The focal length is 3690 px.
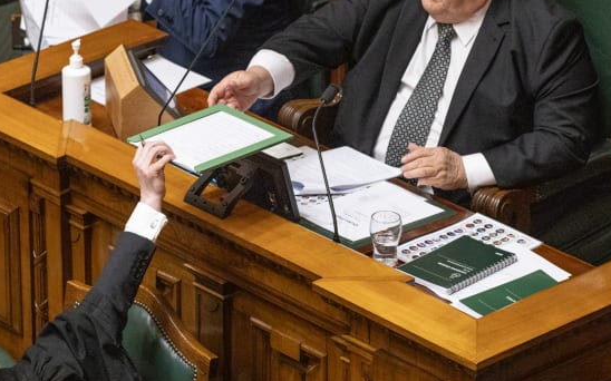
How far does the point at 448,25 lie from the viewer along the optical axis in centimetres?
890

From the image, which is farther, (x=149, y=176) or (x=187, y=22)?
(x=187, y=22)

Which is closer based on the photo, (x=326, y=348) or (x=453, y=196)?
(x=326, y=348)

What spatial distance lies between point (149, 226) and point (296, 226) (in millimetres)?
384

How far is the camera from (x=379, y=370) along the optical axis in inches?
283

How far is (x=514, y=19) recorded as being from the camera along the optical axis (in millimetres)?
8730

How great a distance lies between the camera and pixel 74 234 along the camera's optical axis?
28.3ft

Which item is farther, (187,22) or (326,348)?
(187,22)

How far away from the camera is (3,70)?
9364 millimetres

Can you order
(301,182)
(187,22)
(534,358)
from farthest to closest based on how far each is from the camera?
(187,22), (301,182), (534,358)

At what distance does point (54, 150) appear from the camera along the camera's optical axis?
27.6 ft

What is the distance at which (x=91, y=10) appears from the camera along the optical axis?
10.9 m

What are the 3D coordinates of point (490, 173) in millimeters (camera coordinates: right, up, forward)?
(425, 40, 8501)

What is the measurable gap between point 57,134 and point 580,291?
1829mm

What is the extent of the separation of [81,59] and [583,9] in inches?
49.8

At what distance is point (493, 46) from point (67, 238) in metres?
1.11

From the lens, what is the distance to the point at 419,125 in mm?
8968

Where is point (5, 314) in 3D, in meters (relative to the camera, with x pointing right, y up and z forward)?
(-0.75, -0.31, 9.17)

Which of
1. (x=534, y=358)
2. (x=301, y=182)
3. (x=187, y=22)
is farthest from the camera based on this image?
(x=187, y=22)

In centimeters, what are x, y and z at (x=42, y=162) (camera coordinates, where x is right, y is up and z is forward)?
(-61, 7, 854)

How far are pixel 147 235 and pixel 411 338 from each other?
2.45 feet

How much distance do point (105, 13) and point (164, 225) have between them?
314cm

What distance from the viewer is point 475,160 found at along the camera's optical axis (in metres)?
8.50
